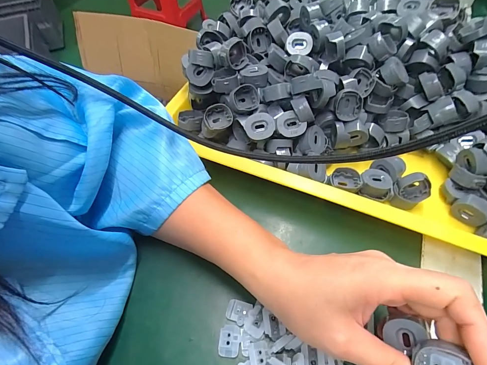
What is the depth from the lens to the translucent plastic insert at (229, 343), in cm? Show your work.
Opposite edges: (231, 324), (227, 358)
Actual span across the view ≈ 2.6 cm
Apparent span = √((231 − 227)² + (358 − 324)²) = 34 px
Focal length ≈ 280 px
Distance = focal length × actual span / apparent span = 280 × 2.6 / 34 = 21.4 cm
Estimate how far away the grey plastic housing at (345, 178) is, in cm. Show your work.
Opposite edges: (329, 180), (361, 180)
Actual span across the view ≈ 3.2 cm
Apparent span = 361 − 329 = 32 px
Distance = focal length × actual span / apparent span = 280 × 3.2 / 32 = 28.0 cm
